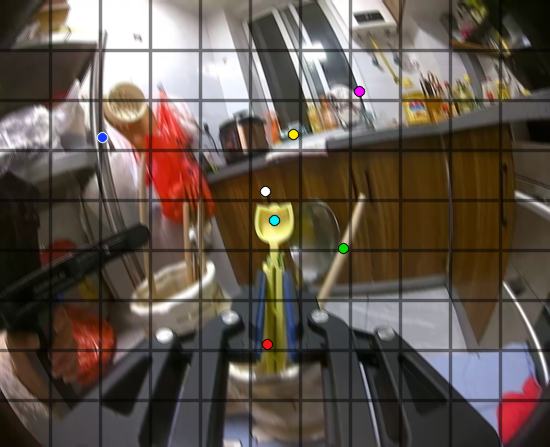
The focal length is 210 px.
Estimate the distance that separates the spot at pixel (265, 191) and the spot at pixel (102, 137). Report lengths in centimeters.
Close to 76.5 centimetres.
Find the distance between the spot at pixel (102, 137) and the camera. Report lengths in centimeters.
Estimated at 32.7 centimetres.
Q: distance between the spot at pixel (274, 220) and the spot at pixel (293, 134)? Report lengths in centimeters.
Roughly 144.2 centimetres.
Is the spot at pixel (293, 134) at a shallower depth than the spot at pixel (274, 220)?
no
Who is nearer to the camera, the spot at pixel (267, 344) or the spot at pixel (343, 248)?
The spot at pixel (267, 344) is closer to the camera.
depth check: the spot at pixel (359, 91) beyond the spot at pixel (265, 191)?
yes
